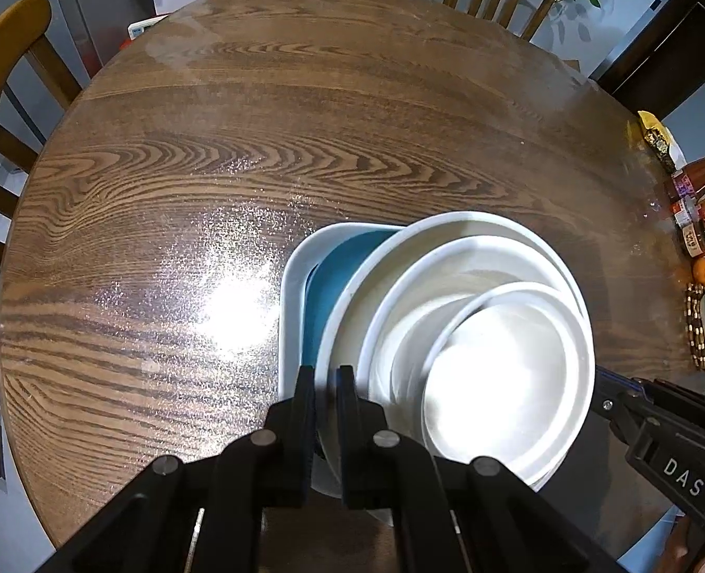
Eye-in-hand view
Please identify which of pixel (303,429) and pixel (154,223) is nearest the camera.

pixel (303,429)

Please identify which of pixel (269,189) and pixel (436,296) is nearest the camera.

pixel (436,296)

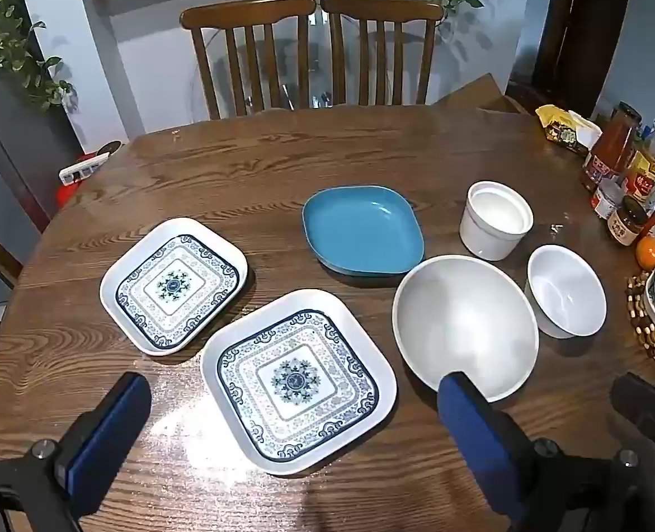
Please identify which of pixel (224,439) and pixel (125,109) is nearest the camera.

pixel (224,439)

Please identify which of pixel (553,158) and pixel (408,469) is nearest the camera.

pixel (408,469)

